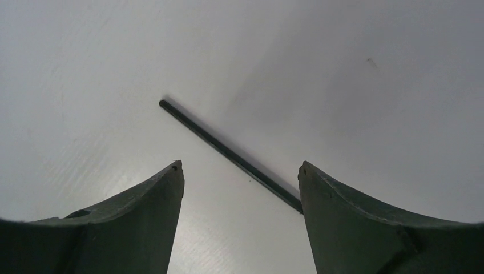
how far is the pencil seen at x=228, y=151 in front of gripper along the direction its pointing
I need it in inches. 0.9
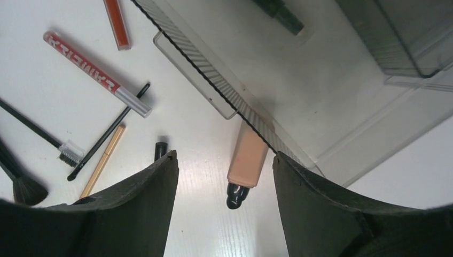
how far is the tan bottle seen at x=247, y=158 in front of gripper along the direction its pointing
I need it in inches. 1.4
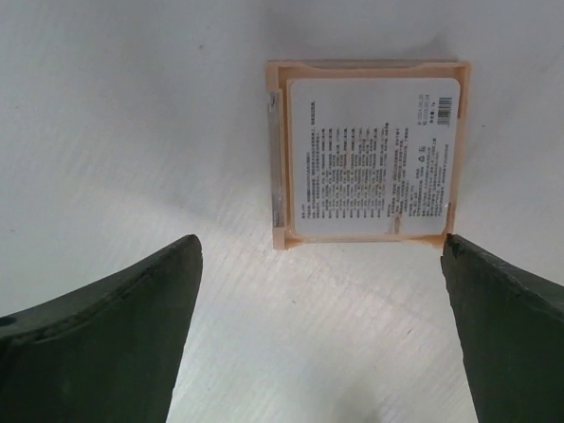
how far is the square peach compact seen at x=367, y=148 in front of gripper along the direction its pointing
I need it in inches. 1.3
